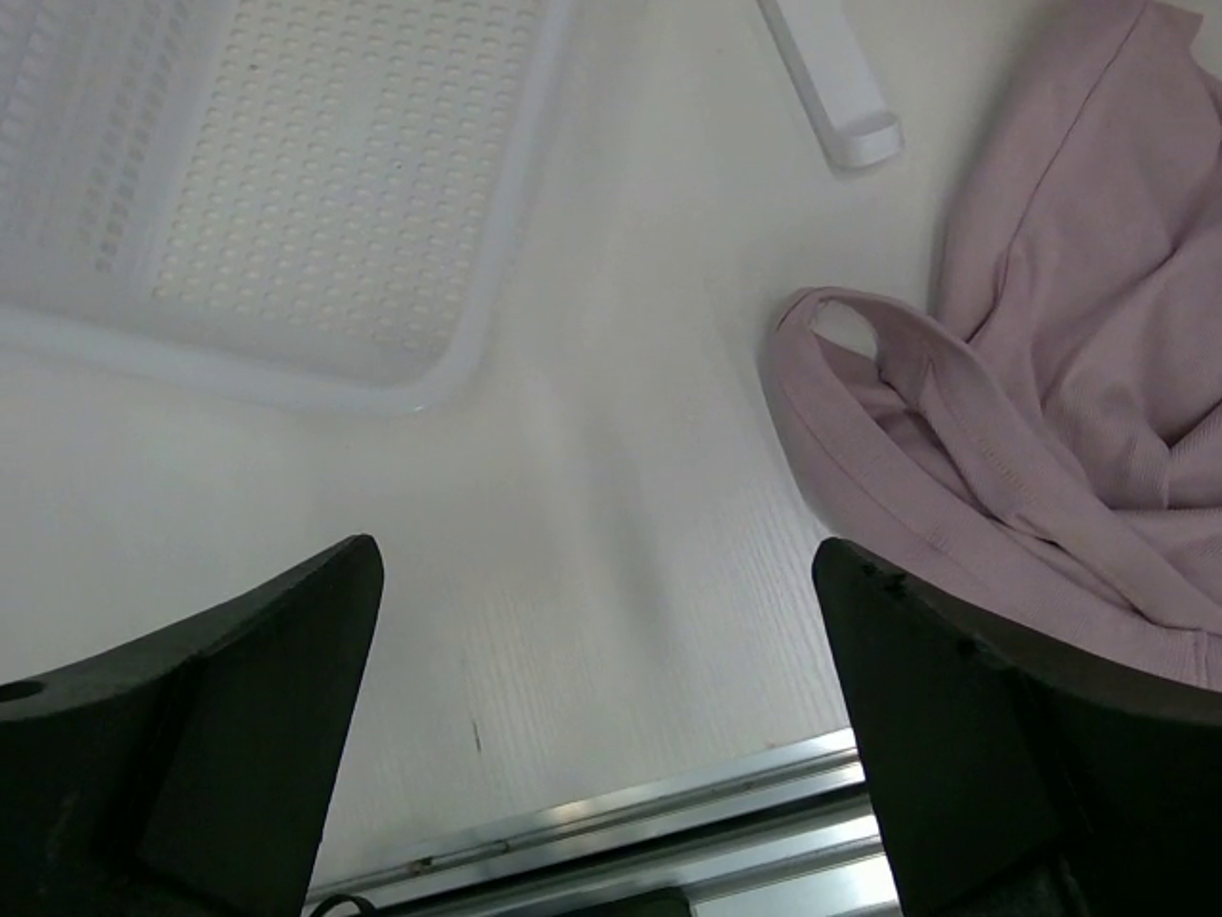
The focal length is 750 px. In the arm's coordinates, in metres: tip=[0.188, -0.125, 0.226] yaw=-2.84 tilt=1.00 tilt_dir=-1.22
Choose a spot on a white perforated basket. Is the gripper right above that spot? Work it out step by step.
White perforated basket: pixel (264, 195)
Where the gripper would land: (637, 564)
Gap right in the image ≈ -0.201 m
Gap up in the image ≈ 0.192 m
Image right, in the arm's axes = (cos(yaw), sin(yaw)) = (cos(-2.84), sin(-2.84)) = (-0.955, -0.297)
Image up, in the arm's axes = (-sin(yaw), cos(yaw)) = (0.297, -0.955)
Move = gap right × image right + gap up × image up = -0.201 × (-0.955, -0.297) + 0.192 × (0.297, -0.955) = (0.249, -0.124) m
Goal = tip + move = (0.188, -0.125) + (0.249, -0.124) = (0.437, -0.249) m
Distance to move = √(0.249² + (-0.124)²) = 0.278 m
Lined up (within 0.02 m)? 0.278 ≥ 0.02, so no
